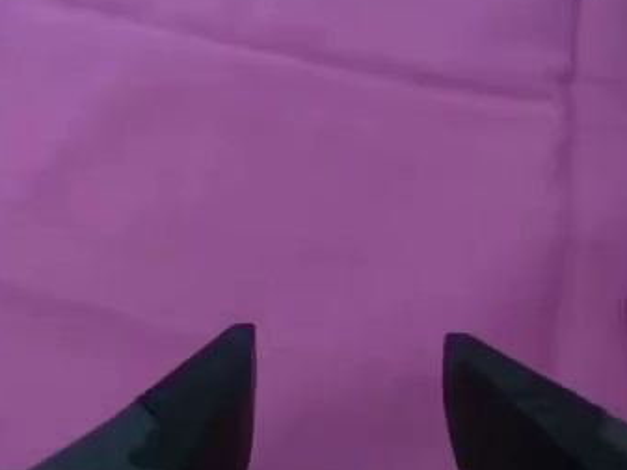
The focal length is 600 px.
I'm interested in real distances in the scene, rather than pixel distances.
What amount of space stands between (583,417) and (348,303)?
113 millimetres

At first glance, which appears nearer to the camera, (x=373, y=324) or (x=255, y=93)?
(x=373, y=324)

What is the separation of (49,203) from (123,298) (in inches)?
1.66

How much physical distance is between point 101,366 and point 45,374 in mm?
15

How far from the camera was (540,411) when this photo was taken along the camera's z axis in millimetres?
75

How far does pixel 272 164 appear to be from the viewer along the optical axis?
8.07 inches

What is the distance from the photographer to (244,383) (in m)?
0.088

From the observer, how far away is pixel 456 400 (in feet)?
0.323

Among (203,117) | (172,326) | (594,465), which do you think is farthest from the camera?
(203,117)

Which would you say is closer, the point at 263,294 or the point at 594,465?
the point at 594,465

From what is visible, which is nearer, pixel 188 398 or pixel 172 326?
pixel 188 398

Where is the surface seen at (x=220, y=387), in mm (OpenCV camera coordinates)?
(-12, 20, 77)

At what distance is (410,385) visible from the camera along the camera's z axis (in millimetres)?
175

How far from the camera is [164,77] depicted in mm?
218

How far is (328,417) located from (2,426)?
3.51 inches

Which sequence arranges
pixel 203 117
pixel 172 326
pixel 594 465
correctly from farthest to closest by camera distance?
pixel 203 117 → pixel 172 326 → pixel 594 465

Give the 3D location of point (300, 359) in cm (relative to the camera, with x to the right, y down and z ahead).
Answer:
(-0.4, 3.7, 17.5)

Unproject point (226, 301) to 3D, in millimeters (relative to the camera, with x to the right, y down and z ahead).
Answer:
(-27, 20, 181)

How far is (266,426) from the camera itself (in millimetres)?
166

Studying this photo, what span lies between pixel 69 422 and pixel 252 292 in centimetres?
6.3

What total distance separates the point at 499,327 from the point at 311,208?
0.229 ft

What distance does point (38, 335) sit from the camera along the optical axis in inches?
6.73

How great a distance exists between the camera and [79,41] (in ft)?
0.727
